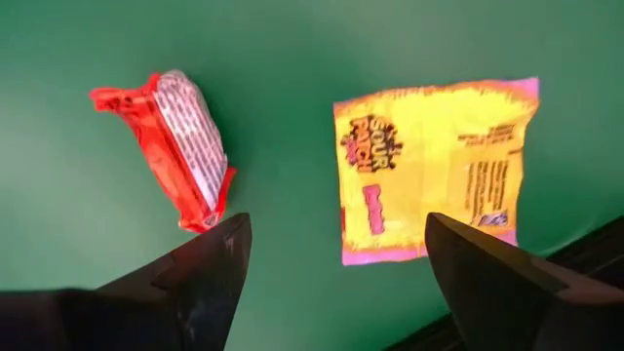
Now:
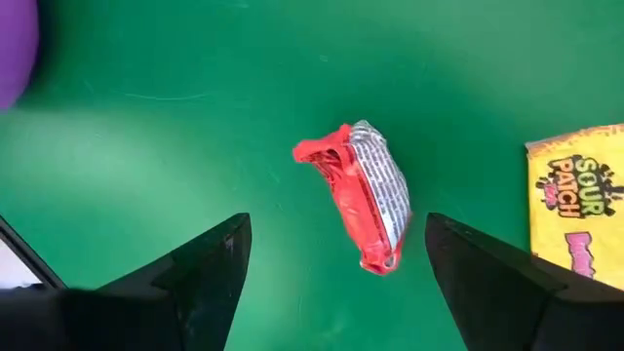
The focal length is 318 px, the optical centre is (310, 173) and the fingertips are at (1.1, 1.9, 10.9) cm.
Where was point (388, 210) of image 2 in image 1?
[198, 164]
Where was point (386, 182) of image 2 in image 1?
[194, 135]
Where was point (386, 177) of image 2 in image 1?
[194, 130]
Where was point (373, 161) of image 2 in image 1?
[179, 112]
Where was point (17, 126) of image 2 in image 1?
out of view
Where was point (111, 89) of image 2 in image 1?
out of view
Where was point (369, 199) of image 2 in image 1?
[174, 152]
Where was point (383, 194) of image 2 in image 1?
[191, 147]
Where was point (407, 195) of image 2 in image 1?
[220, 149]
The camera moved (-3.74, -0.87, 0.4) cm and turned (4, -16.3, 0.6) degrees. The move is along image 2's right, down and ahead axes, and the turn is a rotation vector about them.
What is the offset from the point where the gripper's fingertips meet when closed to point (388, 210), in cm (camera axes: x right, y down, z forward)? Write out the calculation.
In image 1: (198, 164)
Lens distortion: small
With the camera's turn undone = (198, 164) rotated by (-4, 16.3, -0.6) degrees = (293, 187)
Shift in x = 293 - 388 = -95 px
Pixels from centre = 293 - 310 = -17 px
Depth = (focal length × move right - pixels from centre × move ahead) / shift = (318 × (-3.74) - (-17) × 0.4) / (-95) = (-1189.32 - (-6.8)) / (-95) = -1182.52 / (-95) = 12.4 cm
Right of the camera = (x - centre x) × depth / focal length = (388 - 310) × 12.4 / 318 = 3.0 cm
Down from the camera = (y - centre y) × depth / focal length = (210 - 173) × 12.4 / 318 = 1.4 cm
Offset = (right, down, depth) - fingertips = (3.0, 1.4, 12.4) - (1.1, 1.9, 10.9) = (1.9, -0.5, 1.5) cm
Between the fingers? no
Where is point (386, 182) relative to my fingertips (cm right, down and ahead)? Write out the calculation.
In image 1: (194, 135)
Lens distortion: small
With the camera's turn undone = (194, 135) rotated by (-4, 16.3, -0.6) degrees = (289, 160)
Shift in x = 289 - 386 = -97 px
Pixels from centre = 289 - 310 = -21 px
Depth = (focal length × move right - pixels from centre × move ahead) / shift = (318 × (-3.74) - (-21) × 0.4) / (-97) = (-1189.32 - (-8.4)) / (-97) = -1180.92 / (-97) = 12.2 cm
Right of the camera = (x - centre x) × depth / focal length = (386 - 310) × 12.2 / 318 = 2.9 cm
Down from the camera = (y - centre y) × depth / focal length = (182 - 173) × 12.2 / 318 = 0.3 cm
Offset = (right, down, depth) - fingertips = (2.9, 0.3, 12.2) - (1.1, 1.9, 10.9) = (1.8, -1.6, 1.3) cm
Between the fingers? no
